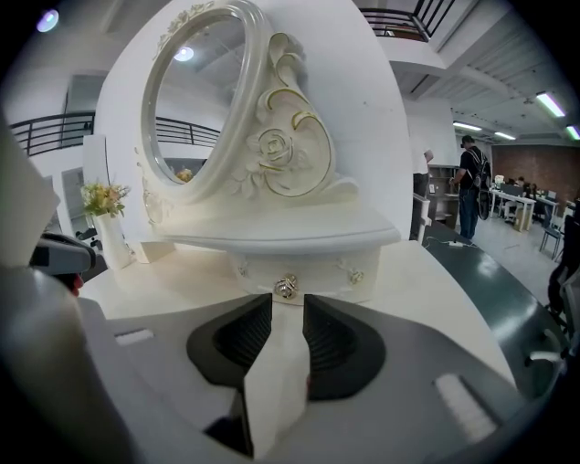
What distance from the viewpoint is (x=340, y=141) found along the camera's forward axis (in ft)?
0.639

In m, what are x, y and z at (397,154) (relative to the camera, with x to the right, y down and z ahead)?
(0.187, -0.132, 0.184)

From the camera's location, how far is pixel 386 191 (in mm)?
211

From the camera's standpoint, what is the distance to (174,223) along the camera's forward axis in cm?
36.4

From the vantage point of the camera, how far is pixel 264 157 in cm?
20.9

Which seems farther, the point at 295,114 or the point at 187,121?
the point at 187,121

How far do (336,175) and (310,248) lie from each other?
0.494ft

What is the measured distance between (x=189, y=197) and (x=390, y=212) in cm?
44.5

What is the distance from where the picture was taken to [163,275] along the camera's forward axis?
0.814ft

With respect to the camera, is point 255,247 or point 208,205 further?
point 208,205

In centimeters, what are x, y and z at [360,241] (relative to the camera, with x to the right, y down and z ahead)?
(5.3, 0.7, 9.7)

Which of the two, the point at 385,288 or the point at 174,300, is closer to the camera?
the point at 385,288

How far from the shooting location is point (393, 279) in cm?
14.6

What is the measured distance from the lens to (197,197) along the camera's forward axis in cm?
28.5

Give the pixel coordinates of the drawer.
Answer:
[321,273]

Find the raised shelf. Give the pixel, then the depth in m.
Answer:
[299, 238], 0.111 m

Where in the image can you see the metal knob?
(287, 288)

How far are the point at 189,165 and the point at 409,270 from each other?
478.8 cm

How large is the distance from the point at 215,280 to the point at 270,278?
134 millimetres

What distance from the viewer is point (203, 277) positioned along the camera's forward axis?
0.752 ft
